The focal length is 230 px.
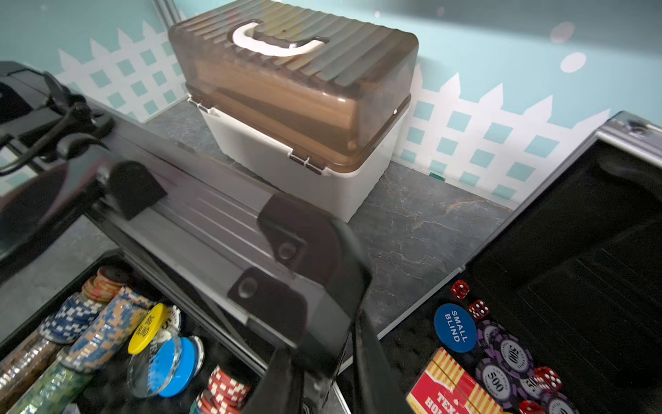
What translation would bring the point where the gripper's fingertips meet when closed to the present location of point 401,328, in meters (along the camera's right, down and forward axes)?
(0.091, 0.093, 0.185)

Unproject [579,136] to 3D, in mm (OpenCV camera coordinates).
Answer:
(357, -84, 324)

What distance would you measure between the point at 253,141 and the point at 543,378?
1.447 ft

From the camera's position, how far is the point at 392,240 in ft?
1.21

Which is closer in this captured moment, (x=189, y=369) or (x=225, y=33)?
(x=189, y=369)

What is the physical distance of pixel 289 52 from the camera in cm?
26.5

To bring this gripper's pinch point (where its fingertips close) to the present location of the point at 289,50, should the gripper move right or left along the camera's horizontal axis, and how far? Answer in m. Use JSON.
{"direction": "left", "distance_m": 0.042}

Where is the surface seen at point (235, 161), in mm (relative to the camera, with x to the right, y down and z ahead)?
(-188, -76, 485)

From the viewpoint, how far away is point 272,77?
0.25 m

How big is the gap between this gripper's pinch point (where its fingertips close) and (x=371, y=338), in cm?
3.1

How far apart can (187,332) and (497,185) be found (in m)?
0.54

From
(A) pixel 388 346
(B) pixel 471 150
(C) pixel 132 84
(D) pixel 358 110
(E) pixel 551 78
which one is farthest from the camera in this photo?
(C) pixel 132 84

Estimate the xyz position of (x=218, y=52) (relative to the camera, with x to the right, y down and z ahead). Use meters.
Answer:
(-0.132, -0.170, 0.286)

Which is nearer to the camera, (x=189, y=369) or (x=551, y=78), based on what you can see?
(x=189, y=369)

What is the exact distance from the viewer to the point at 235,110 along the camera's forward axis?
337mm

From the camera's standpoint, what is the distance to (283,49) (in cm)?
27.1

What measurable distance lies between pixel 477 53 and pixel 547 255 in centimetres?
26.6

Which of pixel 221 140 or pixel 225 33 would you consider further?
pixel 221 140

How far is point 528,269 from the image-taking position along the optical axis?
0.24m

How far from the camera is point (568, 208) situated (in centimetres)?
18.1

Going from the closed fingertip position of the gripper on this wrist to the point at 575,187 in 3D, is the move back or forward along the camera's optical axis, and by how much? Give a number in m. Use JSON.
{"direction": "forward", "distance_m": 0.074}

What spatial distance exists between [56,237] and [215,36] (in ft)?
1.00

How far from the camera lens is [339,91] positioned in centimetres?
22.3

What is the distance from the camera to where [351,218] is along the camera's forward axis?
1.298ft

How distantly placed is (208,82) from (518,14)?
1.358ft

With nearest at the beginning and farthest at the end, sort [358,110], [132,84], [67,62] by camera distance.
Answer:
[358,110], [67,62], [132,84]

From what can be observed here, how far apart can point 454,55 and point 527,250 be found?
0.27 m
